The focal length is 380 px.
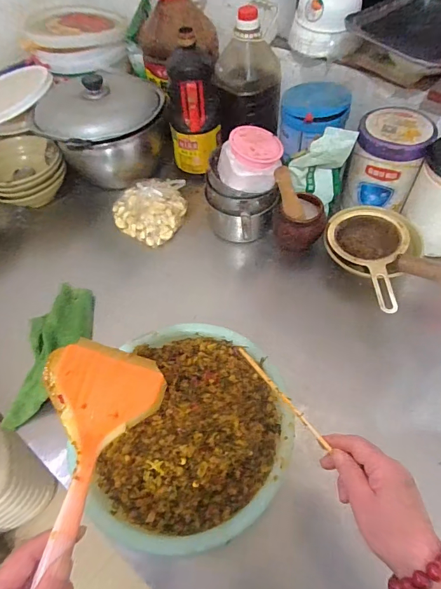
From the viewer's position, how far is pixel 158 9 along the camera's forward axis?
30.57 inches

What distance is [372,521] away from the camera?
0.319m

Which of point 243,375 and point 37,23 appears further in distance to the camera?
point 37,23

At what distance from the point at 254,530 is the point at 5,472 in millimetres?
846

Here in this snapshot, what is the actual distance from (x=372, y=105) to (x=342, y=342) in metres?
0.477

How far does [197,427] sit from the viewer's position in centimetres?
42.8

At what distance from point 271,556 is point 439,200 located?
60.0 centimetres

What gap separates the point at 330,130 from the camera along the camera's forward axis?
25.54 inches

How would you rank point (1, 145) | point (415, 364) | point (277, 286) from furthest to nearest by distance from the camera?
point (1, 145) → point (277, 286) → point (415, 364)

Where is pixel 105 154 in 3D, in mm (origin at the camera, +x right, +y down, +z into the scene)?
(-257, -312, 835)

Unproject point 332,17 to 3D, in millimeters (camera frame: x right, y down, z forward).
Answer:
(210, -517, 701)

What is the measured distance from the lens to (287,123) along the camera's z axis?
0.724 meters

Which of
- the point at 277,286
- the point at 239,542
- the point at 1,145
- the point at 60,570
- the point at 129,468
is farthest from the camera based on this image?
the point at 1,145

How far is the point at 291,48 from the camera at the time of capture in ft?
2.542

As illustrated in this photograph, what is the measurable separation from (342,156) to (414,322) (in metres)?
0.330

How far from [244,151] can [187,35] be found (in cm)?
24.5

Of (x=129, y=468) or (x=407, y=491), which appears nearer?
(x=407, y=491)

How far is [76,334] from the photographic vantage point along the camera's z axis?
2.118ft

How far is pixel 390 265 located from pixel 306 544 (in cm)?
43.3

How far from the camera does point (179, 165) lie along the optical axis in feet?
2.851

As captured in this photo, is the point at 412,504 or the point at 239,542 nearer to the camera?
the point at 412,504

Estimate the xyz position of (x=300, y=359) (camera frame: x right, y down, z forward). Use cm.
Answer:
(13.5, 10.9, 63.1)

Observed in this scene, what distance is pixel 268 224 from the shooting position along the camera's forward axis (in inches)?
28.51
